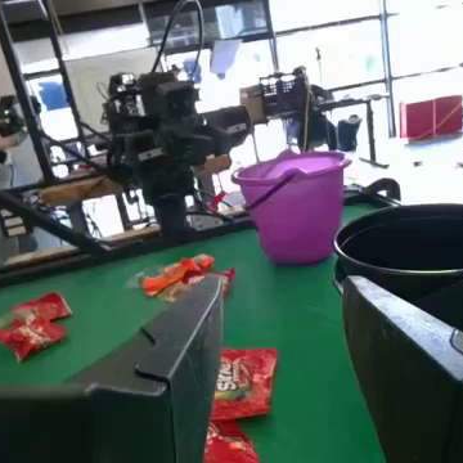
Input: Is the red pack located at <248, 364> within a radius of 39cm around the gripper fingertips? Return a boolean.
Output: True
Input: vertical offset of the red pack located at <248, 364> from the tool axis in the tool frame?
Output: 18.9cm down
